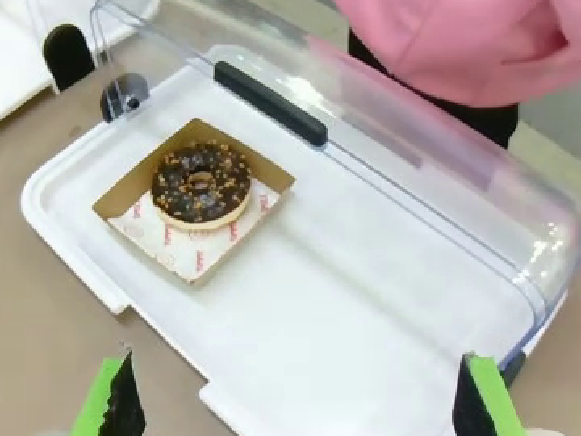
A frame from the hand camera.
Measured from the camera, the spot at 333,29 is 198.7 centimetres away.
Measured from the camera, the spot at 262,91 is 35.9 centimetres away.
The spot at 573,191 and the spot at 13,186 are 164.8 centimetres apart.
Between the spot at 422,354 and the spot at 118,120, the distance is 37.4 centimetres.
